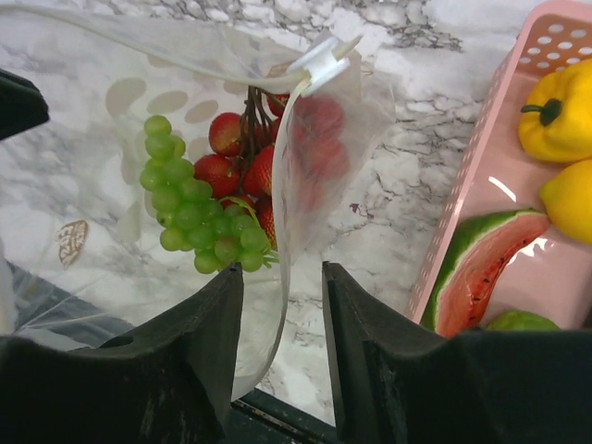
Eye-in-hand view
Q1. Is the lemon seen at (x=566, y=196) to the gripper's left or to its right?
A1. Right

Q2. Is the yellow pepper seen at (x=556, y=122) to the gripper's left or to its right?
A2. Right

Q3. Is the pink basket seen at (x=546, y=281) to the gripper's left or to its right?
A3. Right

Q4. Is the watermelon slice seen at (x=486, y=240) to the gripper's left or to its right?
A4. Right

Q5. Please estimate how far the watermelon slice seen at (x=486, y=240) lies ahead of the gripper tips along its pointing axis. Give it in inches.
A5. 3.8 in

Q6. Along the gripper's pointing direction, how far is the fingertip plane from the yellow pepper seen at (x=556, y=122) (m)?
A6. 0.144 m

